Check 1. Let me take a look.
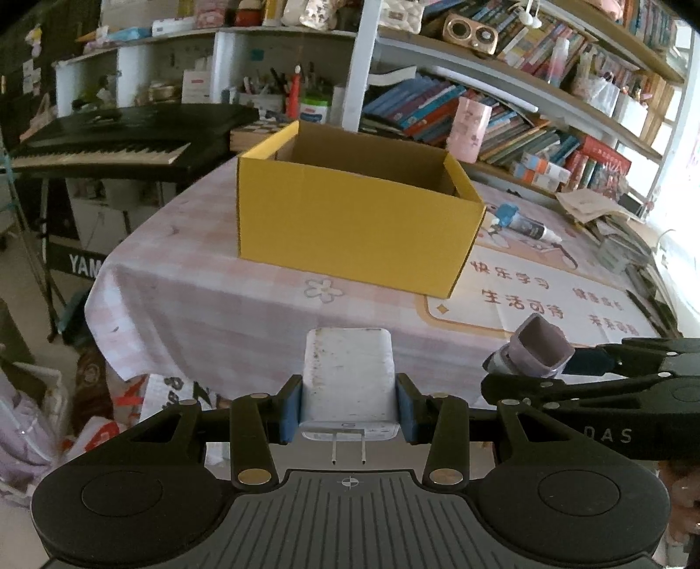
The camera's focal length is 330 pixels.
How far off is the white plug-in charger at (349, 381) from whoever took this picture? About 12.8 cm.
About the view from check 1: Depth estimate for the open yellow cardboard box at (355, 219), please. About 29.6 cm.
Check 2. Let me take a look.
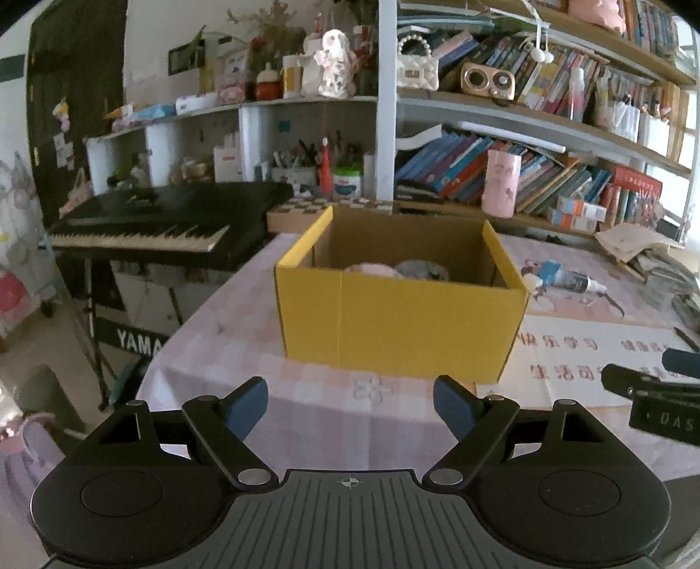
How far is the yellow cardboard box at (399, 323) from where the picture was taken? About 29.9 cm.
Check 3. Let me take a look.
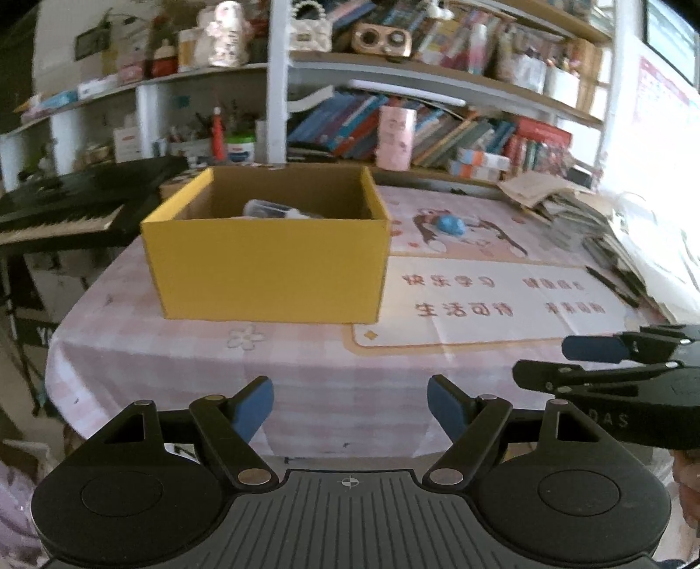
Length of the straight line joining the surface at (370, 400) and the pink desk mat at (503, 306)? About 21.0 cm.
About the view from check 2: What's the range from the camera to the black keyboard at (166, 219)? About 71.8 cm.
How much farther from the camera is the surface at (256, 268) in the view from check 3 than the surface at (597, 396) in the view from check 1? 18.9 cm.
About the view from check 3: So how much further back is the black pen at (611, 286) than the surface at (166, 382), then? About 16.5 cm.
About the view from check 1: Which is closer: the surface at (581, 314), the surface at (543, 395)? The surface at (543, 395).
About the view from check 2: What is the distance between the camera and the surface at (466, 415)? About 10.2 cm.
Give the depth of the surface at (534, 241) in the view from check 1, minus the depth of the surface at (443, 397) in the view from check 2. 41.8 cm.
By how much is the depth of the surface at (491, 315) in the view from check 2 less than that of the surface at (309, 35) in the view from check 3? 27.9 cm.
